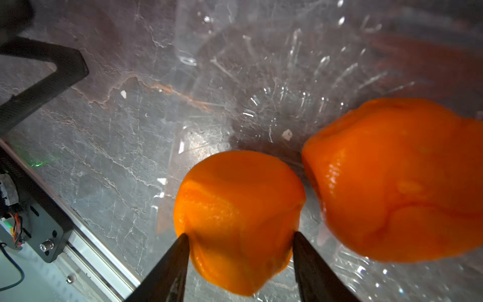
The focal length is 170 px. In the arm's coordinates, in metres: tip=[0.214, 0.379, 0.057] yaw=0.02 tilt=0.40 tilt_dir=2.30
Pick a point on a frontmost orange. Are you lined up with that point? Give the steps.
Frontmost orange: pixel (224, 228)
Where the gripper would land: (239, 245)
Gap right in the image ≈ -0.004 m
Gap up in the image ≈ 0.020 m
Image right, in the arm's axes = (cos(yaw), sin(yaw)) = (cos(0.02), sin(0.02)) = (1.000, 0.020)
Image up, in the arm's axes = (-sin(yaw), cos(yaw)) = (-0.020, 1.000)
Move = gap right * image right + gap up * image up = -0.004 * (1.000, 0.020) + 0.020 * (-0.020, 1.000) = (-0.004, 0.020) m
Goal = tip + move = (0.214, 0.379) + (-0.004, 0.020) = (0.210, 0.399) m
Distance to move = sqrt((-0.004)^2 + 0.020^2) = 0.02040 m
Lined up (within 0.02 m)? 0.02040 >= 0.02, so no
